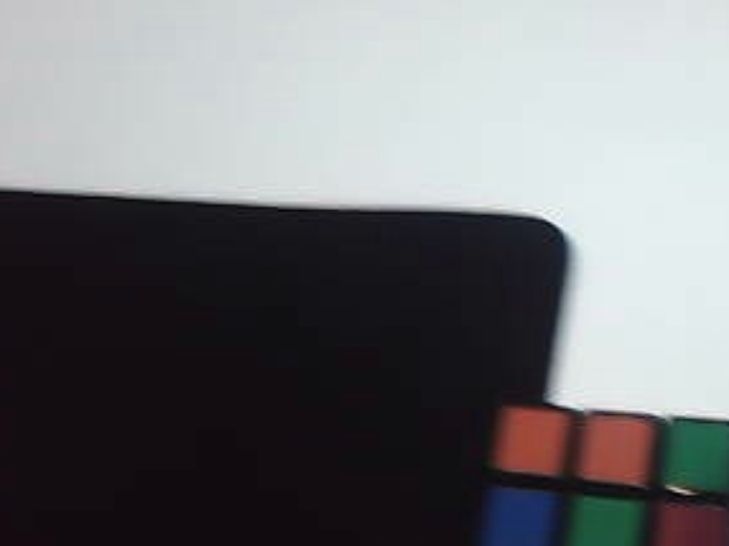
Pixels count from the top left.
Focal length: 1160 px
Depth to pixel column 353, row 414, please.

13 inches.

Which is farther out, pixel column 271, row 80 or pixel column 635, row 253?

Pixel column 271, row 80.

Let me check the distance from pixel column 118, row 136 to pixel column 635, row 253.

7 inches.

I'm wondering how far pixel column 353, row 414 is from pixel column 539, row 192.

3 inches.

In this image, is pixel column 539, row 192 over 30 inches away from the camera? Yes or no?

No.

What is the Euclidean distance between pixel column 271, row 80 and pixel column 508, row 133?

3 inches.

